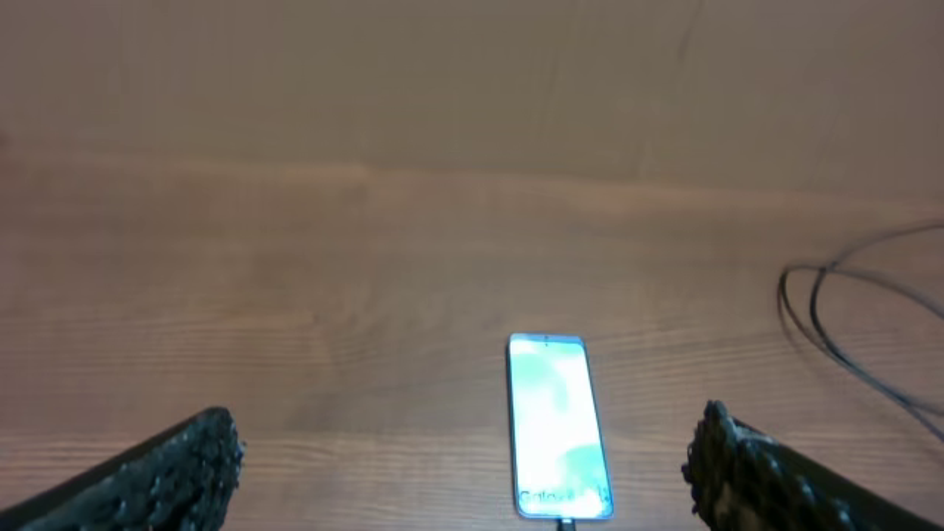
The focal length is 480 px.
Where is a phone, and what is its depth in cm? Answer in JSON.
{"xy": [558, 457], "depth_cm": 38.5}
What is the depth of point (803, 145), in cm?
66.3
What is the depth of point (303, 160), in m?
0.632
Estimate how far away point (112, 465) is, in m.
0.068
